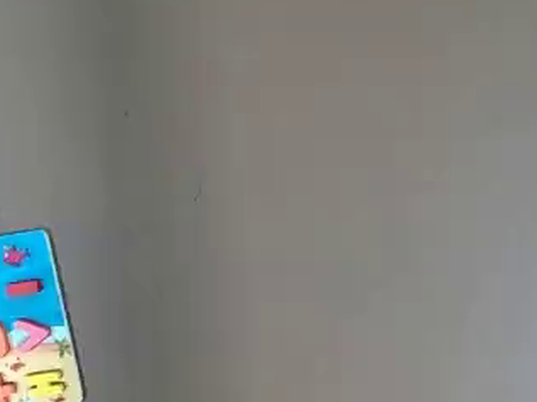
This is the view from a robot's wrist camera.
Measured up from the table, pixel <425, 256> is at 0.0 cm.
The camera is 63.2 cm above the table.
